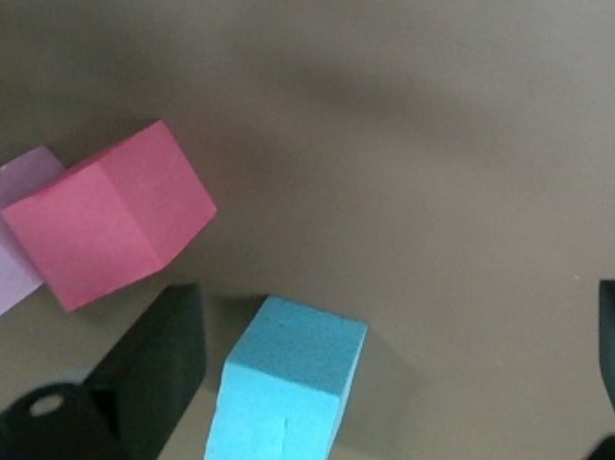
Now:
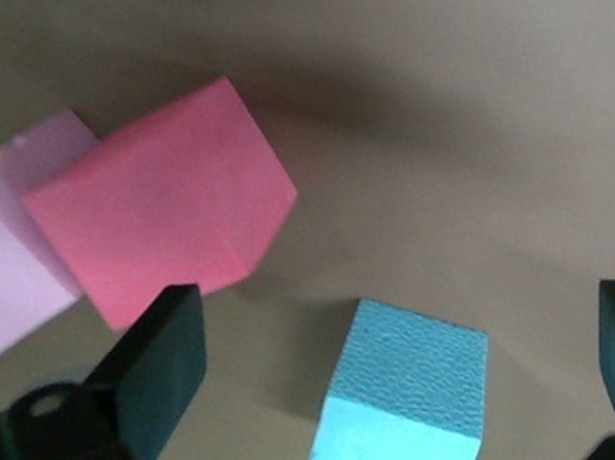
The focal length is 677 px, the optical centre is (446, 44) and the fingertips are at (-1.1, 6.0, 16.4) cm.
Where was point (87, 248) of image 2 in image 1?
[47, 248]
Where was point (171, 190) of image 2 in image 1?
[110, 205]
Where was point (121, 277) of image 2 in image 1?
[71, 270]
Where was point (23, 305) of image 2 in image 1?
[0, 292]
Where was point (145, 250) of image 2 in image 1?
[89, 249]
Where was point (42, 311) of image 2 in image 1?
[14, 296]
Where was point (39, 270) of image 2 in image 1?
[12, 265]
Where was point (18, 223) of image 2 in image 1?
out of view
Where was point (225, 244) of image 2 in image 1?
[147, 246]
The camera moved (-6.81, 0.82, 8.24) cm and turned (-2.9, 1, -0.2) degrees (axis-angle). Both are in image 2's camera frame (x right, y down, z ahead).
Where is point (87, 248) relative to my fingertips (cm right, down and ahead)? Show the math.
Same point in image 1: (47, 248)
Lens distortion: small
With the camera's turn undone = (47, 248) rotated by (2.9, -1, 0.2) degrees = (36, 212)
Shift in x = 36 − 87 = -51 px
Pixels from centre = 36 − 446 = -410 px
Depth = (focal length × move right − pixels from centre × move ahead) ÷ shift = (677 × (-6.81) − (-410) × 8.24) ÷ (-51) = (-4610.37 − (-3378.4)) ÷ (-51) = -1231.97 ÷ (-51) = 24.2 cm
Right of the camera = (x − centre x) × depth ÷ focal length = (87 − 446) × 24.2 ÷ 677 = -12.8 cm
Down from the camera = (y − centre y) × depth ÷ focal length = (248 − 44) × 24.2 ÷ 677 = 7.3 cm
Offset = (right, down, depth) − fingertips = (-12.8, 7.3, 24.2) − (-1.1, 6.0, 16.4) = (-11.7, 1.3, 7.8) cm
Between the fingers? no
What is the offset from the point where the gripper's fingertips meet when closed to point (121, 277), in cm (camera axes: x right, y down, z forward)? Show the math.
Same point in image 1: (71, 270)
Lens distortion: small
With the camera's turn undone = (71, 270) rotated by (2.9, -1, 0.2) degrees = (61, 233)
Shift in x = 61 − 121 = -60 px
Pixels from centre = 61 − 446 = -385 px
Depth = (focal length × move right − pixels from centre × move ahead) ÷ shift = (677 × (-6.81) − (-385) × 8.24) ÷ (-60) = (-4610.37 − (-3172.4)) ÷ (-60) = -1437.97 ÷ (-60) = 24.0 cm
Right of the camera ≈ -11.7 cm
Down from the camera ≈ 8.4 cm
Offset = (right, down, depth) − fingertips = (-11.7, 8.4, 24.0) − (-1.1, 6.0, 16.4) = (-10.6, 2.4, 7.6) cm
Between the fingers? no
